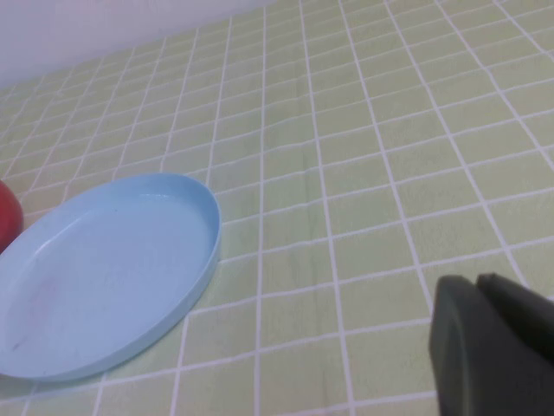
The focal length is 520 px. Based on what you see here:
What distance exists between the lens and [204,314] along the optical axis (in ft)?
1.075

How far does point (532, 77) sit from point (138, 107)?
407mm

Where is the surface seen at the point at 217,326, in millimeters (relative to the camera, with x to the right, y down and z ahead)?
(-35, 65, 318)

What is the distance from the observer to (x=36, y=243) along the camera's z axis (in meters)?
0.429

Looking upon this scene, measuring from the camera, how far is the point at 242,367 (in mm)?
291

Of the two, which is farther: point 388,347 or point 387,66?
point 387,66

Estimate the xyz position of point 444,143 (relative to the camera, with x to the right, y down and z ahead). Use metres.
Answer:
(0.123, -0.055, 0.383)

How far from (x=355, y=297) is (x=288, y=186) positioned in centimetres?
12.4

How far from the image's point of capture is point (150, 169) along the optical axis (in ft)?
1.603

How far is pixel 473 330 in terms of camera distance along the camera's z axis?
90 millimetres

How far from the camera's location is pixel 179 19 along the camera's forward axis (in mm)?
762

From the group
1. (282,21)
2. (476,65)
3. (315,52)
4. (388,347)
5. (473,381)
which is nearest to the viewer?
(473,381)

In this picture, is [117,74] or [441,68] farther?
[117,74]

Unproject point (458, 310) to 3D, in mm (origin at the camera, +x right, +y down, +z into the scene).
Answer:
(35, 17, 100)

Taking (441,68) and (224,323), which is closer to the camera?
(224,323)

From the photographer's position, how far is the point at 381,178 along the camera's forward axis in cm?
37.4

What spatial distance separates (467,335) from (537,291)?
21.5cm

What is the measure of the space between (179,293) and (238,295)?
4.3cm

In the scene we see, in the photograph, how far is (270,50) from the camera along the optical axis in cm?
60.7

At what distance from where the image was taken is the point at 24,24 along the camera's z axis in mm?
786

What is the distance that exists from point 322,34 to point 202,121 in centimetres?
18.0

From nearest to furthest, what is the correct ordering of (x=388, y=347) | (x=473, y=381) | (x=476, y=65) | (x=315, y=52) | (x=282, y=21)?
(x=473, y=381) → (x=388, y=347) → (x=476, y=65) → (x=315, y=52) → (x=282, y=21)

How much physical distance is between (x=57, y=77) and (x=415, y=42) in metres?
0.535
